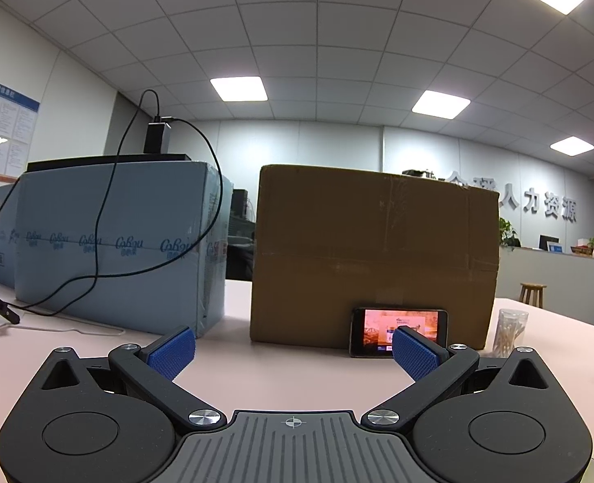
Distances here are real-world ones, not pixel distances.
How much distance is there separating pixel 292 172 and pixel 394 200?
0.168 meters

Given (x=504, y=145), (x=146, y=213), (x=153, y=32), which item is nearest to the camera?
(x=146, y=213)

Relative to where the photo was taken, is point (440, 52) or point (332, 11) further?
point (440, 52)

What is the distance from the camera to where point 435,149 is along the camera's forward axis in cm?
408.3

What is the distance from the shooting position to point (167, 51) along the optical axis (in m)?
2.415

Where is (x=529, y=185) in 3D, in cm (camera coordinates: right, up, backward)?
(389.7, 99.0, -396.4)

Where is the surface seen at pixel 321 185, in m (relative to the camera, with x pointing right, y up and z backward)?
(0.038, 0.089, -0.472)

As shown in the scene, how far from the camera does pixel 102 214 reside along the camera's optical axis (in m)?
0.446

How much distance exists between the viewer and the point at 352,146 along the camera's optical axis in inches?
165.69

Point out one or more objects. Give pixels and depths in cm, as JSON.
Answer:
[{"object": "brown cardboard box", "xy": [376, 253], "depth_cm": 46.5}, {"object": "blue wrapped box", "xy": [118, 242], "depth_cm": 44.7}, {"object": "lit phone", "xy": [379, 324], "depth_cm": 44.5}]

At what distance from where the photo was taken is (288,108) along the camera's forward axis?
12.690 feet

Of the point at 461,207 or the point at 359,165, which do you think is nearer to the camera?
the point at 461,207

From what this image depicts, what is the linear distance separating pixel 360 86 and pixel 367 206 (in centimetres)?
317.4

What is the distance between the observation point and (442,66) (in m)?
2.384

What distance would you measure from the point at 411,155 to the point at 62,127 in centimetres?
445.7

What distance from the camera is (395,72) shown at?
268.0 cm

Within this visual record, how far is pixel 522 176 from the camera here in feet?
13.042

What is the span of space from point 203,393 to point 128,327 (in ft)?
0.839
